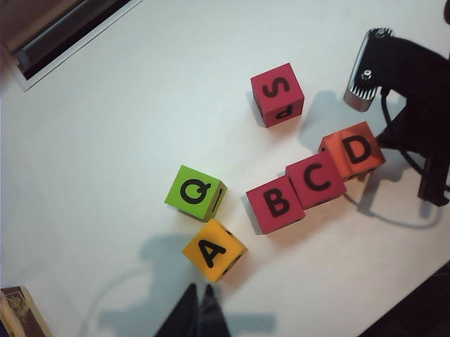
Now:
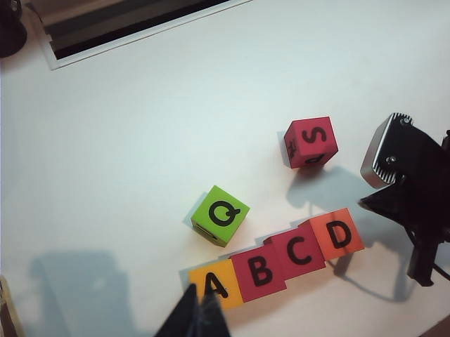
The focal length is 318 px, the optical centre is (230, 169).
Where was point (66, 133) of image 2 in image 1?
[49, 147]
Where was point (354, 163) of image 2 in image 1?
[335, 105]
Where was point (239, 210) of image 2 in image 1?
[209, 184]
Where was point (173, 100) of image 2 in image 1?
[137, 89]
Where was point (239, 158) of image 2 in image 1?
[211, 130]
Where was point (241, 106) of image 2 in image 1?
[204, 76]
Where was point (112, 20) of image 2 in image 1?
[67, 25]
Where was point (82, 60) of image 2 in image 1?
[48, 73]
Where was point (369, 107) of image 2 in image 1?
[343, 38]
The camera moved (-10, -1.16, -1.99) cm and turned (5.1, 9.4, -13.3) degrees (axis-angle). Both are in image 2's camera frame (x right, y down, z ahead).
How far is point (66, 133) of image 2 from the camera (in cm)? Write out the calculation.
Match in image 1: (49, 147)
Lens distortion: small
With the camera's turn undone = (49, 147) rotated by (-5.1, -9.4, 13.3) degrees = (-17, 122)
Parallax in x = -17 - 66 = -83 px
Pixels from centre = -17 - 230 = -247 px
Depth = (focal length · move right - pixels from centre · move ahead) / parallax = (318 · (-10) - (-247) · (-1.99)) / (-83) = (-3180 - 491.53) / (-83) = -3671.53 / (-83) = 44.2 cm
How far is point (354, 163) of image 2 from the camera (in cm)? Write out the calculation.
Match in image 1: (335, 105)
Lens distortion: small
With the camera's turn undone = (335, 105) rotated by (-5.1, -9.4, 13.3) degrees = (287, 154)
Parallax in x = 287 - 354 = -67 px
Pixels from centre = 287 - 230 = 57 px
Depth = (focal length · move right - pixels from centre · move ahead) / parallax = (318 · (-10) - 57 · (-1.99)) / (-67) = (-3180 - (-113.43)) / (-67) = -3066.57 / (-67) = 45.8 cm
